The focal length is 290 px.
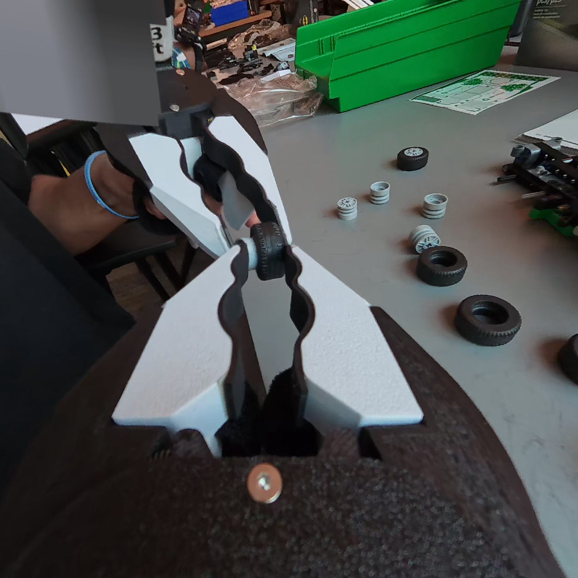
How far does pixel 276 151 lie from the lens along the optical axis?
42.3 centimetres

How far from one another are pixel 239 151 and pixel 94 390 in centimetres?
15.5

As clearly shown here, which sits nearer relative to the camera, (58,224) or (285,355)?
(285,355)

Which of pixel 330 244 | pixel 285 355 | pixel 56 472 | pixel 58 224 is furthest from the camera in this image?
pixel 58 224

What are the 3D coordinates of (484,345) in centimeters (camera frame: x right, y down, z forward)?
(11.1, 3.2, 17.7)

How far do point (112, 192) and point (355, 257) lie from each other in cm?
22.5

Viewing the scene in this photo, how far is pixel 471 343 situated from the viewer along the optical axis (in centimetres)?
18.2

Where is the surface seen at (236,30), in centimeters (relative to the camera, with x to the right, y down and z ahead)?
(-40.3, -193.2, 212.4)

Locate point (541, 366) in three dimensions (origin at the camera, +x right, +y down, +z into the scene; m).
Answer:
(0.133, 0.041, 0.167)

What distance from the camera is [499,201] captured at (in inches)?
10.39

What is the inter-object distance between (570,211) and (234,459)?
0.28 meters

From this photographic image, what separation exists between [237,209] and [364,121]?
1.109 feet

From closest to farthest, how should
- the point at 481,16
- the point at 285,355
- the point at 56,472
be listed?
the point at 56,472 → the point at 285,355 → the point at 481,16

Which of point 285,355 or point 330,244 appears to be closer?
point 285,355

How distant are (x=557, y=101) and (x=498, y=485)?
493mm

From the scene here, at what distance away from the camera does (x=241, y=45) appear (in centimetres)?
130.7

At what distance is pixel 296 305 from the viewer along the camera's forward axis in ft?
0.36

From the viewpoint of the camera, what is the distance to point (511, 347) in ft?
0.58

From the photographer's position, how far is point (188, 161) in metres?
0.20

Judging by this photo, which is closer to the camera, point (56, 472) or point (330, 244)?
point (56, 472)

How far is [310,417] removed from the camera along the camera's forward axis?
0.245 ft

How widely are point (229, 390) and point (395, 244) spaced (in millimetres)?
213

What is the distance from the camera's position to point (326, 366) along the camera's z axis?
0.08 m
